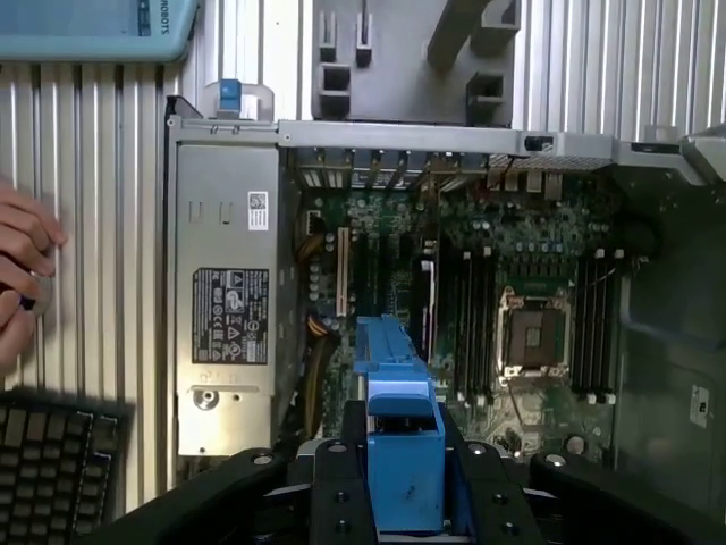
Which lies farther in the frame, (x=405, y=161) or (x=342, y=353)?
(x=342, y=353)

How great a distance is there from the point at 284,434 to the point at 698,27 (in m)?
0.591

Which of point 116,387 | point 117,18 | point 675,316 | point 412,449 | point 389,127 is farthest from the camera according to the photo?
point 116,387

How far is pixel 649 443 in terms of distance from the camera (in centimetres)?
41.2

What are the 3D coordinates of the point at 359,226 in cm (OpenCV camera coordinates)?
(-0.3, -5.1, 44.5)

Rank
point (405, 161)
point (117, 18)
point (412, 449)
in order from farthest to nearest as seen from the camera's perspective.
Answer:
1. point (117, 18)
2. point (405, 161)
3. point (412, 449)

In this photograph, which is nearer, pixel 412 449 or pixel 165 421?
pixel 412 449

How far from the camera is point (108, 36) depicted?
412 mm

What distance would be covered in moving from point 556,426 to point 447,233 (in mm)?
233

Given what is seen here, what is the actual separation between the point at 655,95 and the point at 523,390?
0.343 m

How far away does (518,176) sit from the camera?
0.434 metres

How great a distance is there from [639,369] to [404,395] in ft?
1.340

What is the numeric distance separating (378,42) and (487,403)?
381 mm

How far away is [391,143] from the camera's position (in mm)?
291

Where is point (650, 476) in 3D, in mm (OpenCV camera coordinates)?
(267, 184, 409)

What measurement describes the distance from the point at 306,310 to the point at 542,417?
0.269m

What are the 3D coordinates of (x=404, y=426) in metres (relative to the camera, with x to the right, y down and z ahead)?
(0.011, 0.040, 0.119)

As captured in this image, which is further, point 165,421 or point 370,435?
point 165,421

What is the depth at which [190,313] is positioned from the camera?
0.971 feet

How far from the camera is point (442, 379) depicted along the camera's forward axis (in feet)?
1.498

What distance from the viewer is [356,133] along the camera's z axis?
0.290m

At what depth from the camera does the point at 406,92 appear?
1.484 ft

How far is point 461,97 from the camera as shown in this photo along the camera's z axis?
456 millimetres
